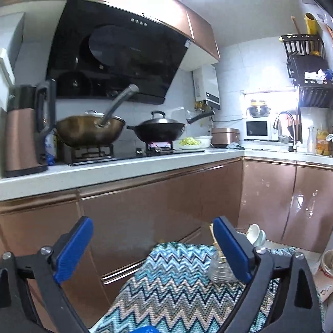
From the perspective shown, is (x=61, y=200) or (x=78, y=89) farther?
(x=78, y=89)

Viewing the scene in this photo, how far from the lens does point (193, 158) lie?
0.664m

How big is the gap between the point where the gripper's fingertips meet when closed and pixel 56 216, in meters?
0.337

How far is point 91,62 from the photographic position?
2.078ft

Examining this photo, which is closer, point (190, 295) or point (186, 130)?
point (190, 295)

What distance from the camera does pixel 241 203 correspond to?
46.87 inches

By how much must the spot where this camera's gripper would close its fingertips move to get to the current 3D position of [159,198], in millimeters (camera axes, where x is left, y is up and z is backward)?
(12, -74, -431)

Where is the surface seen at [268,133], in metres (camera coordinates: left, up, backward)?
(-1.067, 0.343, -1.365)

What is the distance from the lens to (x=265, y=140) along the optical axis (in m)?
1.415

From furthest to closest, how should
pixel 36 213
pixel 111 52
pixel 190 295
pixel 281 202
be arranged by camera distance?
1. pixel 281 202
2. pixel 111 52
3. pixel 190 295
4. pixel 36 213

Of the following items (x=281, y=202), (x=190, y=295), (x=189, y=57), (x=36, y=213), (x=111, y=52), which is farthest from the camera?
(x=189, y=57)

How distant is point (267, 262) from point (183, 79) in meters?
1.677

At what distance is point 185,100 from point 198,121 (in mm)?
270

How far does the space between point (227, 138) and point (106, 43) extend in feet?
4.380

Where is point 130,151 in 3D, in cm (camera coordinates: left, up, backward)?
(25.7, 10.8, -109.8)

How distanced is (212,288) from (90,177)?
18.31 inches

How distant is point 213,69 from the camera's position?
157.2cm

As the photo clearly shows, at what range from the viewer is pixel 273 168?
0.968 metres

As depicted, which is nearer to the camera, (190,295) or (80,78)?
(190,295)

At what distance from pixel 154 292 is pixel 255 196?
1.072m

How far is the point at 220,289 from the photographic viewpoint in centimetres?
32.6

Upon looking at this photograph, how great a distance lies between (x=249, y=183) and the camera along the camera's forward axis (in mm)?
1133

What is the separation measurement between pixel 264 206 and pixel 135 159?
3.525ft

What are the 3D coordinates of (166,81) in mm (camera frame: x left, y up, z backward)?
(-12, 635, -1058)

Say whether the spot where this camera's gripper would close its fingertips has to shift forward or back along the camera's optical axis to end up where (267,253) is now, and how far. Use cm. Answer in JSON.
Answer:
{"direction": "back", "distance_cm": 6.1}

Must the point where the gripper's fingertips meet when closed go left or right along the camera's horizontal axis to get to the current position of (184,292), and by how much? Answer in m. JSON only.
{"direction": "right", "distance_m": 0.070}

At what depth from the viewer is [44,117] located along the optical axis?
0.328m
